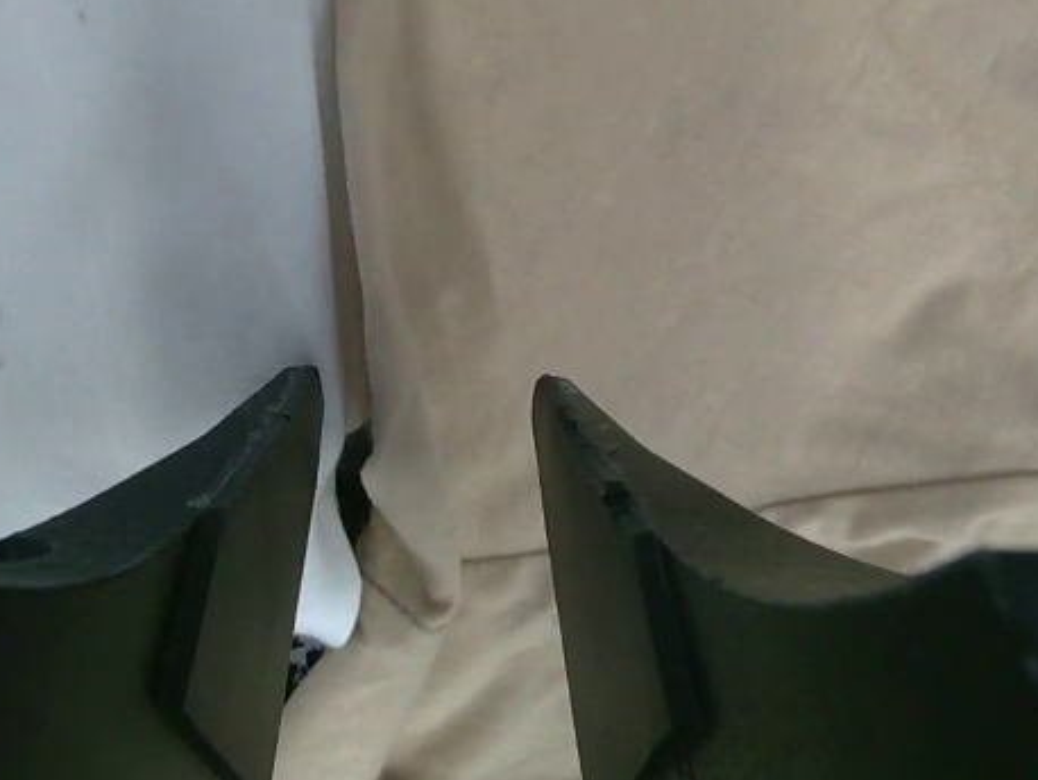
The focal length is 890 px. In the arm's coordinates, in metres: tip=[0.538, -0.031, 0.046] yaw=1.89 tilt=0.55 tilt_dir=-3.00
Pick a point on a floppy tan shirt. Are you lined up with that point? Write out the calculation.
Floppy tan shirt: pixel (749, 44)
Where the gripper would land: (416, 344)
Gap right in the picture ≈ 0.061 m
Gap up in the picture ≈ 0.057 m
Picture right, in the arm's axes = (cos(yaw), sin(yaw)) = (cos(1.89), sin(1.89)) = (-0.314, 0.949)
Picture up, in the arm's axes = (-sin(yaw), cos(yaw)) = (-0.949, -0.314)
Move = gap right × picture right + gap up × picture up = 0.061 × (-0.314, 0.949) + 0.057 × (-0.949, -0.314) = (-0.073, 0.040) m
Target = tip + move = (0.538, -0.031) + (-0.073, 0.040) = (0.465, 0.009) m
Length of the move = √((-0.073)² + 0.040²) = 0.083 m
Lined up (within 0.02 m)? 0.083 ≥ 0.02, so no
